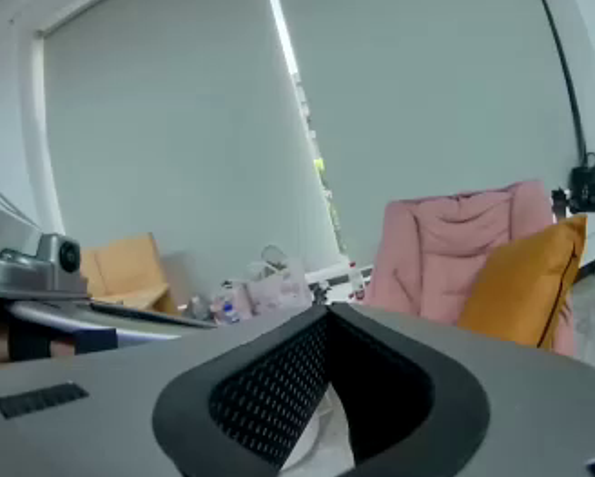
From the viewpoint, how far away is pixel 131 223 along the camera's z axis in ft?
5.250

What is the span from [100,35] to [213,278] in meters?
1.646

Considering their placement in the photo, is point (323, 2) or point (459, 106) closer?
point (323, 2)

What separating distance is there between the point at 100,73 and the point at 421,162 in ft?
6.411

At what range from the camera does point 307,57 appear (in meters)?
1.164

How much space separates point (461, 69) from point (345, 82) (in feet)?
2.153

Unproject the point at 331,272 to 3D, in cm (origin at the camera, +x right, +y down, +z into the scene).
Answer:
(19.0, 20.2, 160.3)

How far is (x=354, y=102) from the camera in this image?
1.218m

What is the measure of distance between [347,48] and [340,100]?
283 millimetres

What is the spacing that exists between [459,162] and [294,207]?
0.937 metres

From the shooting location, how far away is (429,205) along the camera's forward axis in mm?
1008

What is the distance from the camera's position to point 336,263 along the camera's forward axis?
62.13 inches

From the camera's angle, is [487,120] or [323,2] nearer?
[323,2]

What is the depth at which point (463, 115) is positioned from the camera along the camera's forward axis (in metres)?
1.181

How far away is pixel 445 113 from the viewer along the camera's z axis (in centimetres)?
118.9

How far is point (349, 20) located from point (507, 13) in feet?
3.241

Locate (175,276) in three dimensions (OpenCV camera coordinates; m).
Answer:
(-0.749, 0.250, 1.689)

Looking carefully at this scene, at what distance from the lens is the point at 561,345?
1.531 feet

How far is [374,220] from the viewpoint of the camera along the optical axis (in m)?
1.405

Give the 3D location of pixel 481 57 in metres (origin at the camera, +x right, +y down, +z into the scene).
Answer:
(1.001, -0.952, 1.059)
